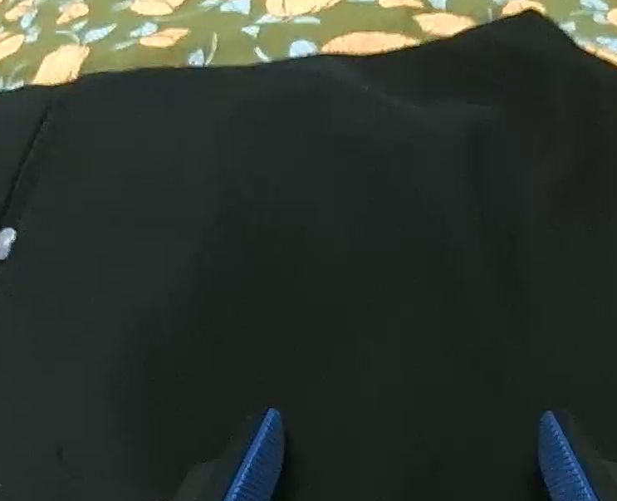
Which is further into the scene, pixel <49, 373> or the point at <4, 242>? The point at <4, 242>.
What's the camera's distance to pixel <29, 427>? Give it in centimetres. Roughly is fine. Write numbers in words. Thirteen centimetres.
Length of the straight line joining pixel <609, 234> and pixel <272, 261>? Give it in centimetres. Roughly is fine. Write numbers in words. Eleven centimetres.
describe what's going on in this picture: a large piece of black fabric fills most of the view, lying over a green cloth with an orange and light blue leafy print. two blue-tipped gripper fingers reach in from the bottom, and a small whitish thing sits at the left edge.
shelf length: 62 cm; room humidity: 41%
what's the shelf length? 62 cm
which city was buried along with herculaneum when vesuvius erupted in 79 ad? pompeii
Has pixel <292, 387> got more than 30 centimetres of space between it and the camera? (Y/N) N.
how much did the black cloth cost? there's no way to tell the price of the black cloth from this photo.
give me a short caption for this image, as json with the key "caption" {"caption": "a gripper over dark fabric on a leaf-print cloth"}
